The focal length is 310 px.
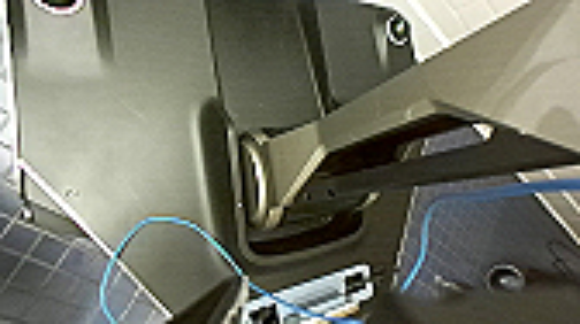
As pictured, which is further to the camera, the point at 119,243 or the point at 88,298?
the point at 88,298

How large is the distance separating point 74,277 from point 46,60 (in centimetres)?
43.5

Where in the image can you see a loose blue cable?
[122,243]

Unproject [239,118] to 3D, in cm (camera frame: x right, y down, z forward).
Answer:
(-6.9, -7.8, 46.5)

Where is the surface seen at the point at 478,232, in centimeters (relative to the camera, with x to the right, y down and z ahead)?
(75.3, 24.3, 120.5)

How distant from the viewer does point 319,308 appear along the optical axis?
0.436 m

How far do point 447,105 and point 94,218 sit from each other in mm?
357

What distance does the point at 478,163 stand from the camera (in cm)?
17.2

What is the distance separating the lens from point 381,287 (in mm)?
504

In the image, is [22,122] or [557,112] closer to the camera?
[557,112]

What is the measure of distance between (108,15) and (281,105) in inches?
10.17

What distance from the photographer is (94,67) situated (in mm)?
364

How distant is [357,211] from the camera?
1.585ft

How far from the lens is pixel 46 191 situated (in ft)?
1.072

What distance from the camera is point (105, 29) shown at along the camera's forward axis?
374mm

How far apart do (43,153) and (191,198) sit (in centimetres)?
16.3

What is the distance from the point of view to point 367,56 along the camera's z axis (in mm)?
563

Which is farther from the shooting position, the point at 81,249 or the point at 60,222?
the point at 81,249
